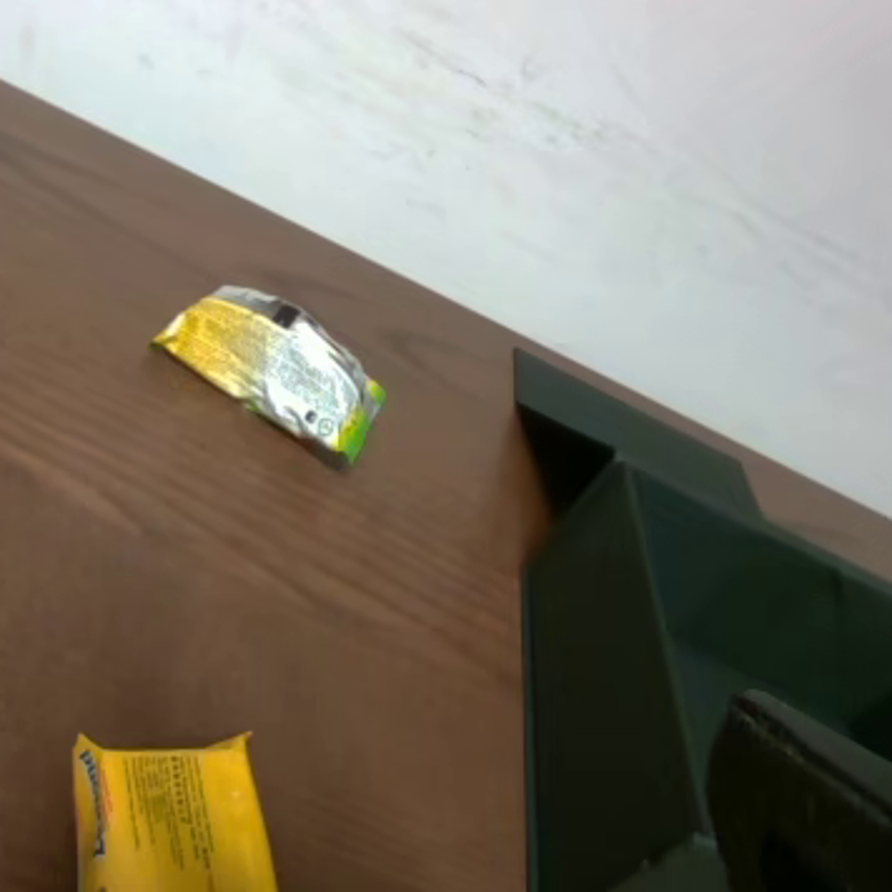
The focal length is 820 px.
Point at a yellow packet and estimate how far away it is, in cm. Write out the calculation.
Position in the image: (166, 803)
Endpoints: (76, 815), (259, 813)
Size in the image = sqrt((259 - 76)^2 + (815 - 813)^2) = 183 px
True size ≈ 5.0 cm
Distance from the camera = focal length * true size / size in the image = 820 * 5.0 / 183 = 22.4 cm
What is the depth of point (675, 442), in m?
0.606
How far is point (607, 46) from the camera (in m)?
0.534
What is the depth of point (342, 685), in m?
0.308
